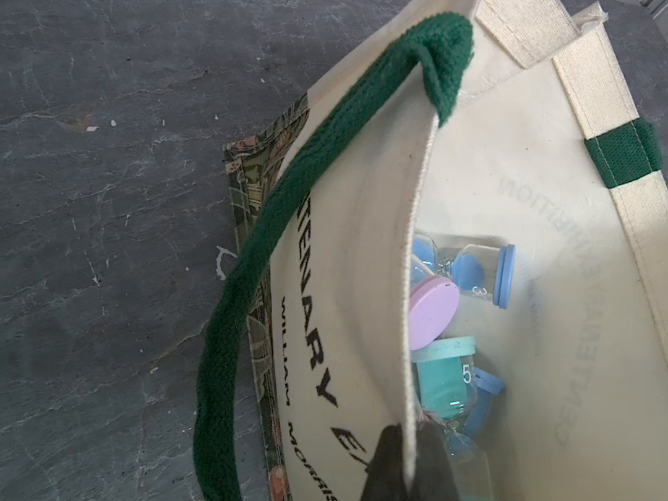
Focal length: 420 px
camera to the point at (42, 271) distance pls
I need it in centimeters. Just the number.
30.7
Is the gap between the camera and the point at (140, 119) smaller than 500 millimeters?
Yes
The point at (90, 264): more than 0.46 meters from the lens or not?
No
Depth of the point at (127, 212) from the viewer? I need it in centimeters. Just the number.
33.1
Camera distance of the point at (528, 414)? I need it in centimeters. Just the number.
26.1
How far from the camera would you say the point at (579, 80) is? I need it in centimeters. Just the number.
21.8
